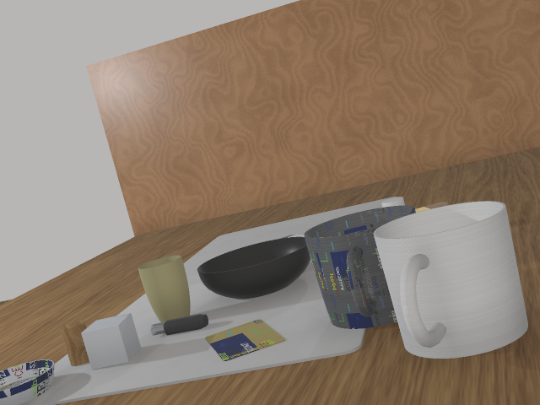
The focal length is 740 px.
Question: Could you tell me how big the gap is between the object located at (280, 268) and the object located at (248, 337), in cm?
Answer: 7 cm

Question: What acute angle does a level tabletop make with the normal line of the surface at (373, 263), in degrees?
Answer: 2 deg

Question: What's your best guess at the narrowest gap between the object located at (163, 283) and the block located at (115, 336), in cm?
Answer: 5 cm

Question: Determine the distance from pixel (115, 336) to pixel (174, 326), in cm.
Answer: 7 cm

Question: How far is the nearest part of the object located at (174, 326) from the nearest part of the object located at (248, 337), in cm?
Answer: 3 cm

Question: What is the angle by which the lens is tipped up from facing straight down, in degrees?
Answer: 83 deg

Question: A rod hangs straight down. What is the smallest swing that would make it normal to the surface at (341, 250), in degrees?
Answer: 89 deg

